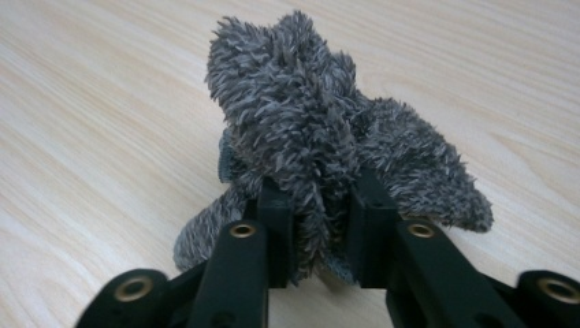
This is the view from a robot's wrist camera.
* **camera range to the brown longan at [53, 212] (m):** no brown longan visible
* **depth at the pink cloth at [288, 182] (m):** pink cloth not found
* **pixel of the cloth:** [322, 137]
